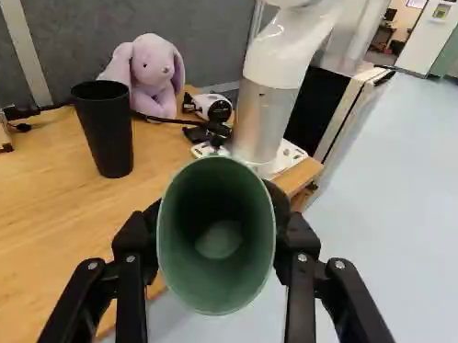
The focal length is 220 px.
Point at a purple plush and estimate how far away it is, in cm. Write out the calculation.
Location: (152, 74)
Edges: (113, 52), (179, 94)
Apparent span = sqrt((179 - 113)^2 + (94 - 52)^2) = 78 px
Actual span: about 20.9 cm
Distance from the camera = focal length * actual span / apparent span = 220 * 20.9 / 78 = 58.9 cm
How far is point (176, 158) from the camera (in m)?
0.510
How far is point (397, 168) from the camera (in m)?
1.934
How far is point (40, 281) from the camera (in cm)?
28.1
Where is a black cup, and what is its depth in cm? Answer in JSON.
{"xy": [107, 129], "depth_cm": 36.6}
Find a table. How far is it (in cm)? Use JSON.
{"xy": [16, 218], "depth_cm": 34.6}
